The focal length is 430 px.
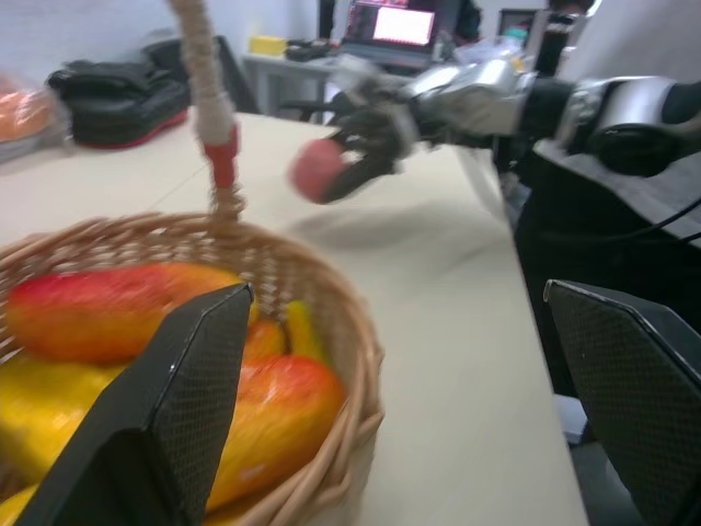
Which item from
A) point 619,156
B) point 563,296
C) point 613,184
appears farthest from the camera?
point 613,184

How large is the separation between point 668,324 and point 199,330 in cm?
7.7

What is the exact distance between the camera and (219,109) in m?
0.201

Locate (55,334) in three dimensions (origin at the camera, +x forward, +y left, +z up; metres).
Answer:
(0.194, 0.133, -0.031)

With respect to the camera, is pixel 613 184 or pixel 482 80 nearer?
pixel 482 80

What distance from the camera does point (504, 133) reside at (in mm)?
397

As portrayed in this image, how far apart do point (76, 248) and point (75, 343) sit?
0.059 meters

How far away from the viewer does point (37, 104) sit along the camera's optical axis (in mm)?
563

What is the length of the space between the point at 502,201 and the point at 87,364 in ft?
1.639

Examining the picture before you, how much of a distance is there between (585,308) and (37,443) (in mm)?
218

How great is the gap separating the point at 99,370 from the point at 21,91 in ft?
1.776

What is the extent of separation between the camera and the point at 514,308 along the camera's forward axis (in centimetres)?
37.7

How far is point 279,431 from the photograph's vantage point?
176 mm

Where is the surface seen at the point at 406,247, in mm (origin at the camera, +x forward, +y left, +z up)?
(441, -58, 20)

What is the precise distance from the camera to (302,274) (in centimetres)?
24.0

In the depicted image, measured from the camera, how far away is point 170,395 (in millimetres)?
61

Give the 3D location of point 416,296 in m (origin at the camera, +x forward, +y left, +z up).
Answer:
(0.377, -0.058, -0.026)

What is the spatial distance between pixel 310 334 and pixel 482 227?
32.2 cm

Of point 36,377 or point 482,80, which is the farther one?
point 482,80

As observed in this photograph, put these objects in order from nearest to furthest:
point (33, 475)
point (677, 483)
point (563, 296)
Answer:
point (677, 483) → point (563, 296) → point (33, 475)

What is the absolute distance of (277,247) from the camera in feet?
0.808

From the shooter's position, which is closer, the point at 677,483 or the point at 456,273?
the point at 677,483

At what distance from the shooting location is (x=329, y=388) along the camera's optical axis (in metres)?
0.194
